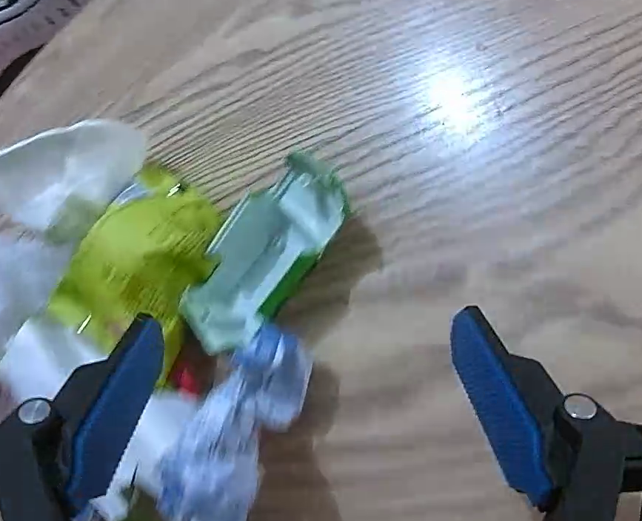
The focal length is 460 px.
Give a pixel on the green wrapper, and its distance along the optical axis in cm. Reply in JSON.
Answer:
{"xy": [145, 257], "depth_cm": 16.8}

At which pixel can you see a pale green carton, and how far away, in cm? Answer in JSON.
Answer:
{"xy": [267, 257], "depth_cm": 15.8}

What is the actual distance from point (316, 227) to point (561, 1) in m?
0.137

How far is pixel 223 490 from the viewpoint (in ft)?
0.456

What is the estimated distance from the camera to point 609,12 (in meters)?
0.134

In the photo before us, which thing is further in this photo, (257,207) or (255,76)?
(255,76)

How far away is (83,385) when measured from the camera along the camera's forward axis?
0.276ft

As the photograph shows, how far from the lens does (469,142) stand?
15.7cm

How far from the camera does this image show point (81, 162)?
0.183 m

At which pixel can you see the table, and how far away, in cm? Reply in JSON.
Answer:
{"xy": [604, 87], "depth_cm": 13.4}

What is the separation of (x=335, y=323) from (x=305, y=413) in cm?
3.7

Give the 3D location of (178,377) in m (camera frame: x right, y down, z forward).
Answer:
(-0.058, 0.050, 0.179)

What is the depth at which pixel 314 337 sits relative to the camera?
17.3 centimetres

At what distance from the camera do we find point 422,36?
174 millimetres

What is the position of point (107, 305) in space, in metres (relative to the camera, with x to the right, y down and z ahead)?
(-0.086, 0.020, 0.169)

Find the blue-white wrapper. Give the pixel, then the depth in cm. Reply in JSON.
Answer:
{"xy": [234, 442], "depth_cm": 14.3}

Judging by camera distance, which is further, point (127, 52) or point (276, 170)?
point (127, 52)

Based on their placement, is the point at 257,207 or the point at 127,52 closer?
the point at 257,207

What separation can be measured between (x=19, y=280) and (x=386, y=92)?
206 millimetres

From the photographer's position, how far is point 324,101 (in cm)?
19.1

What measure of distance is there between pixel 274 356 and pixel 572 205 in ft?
0.364
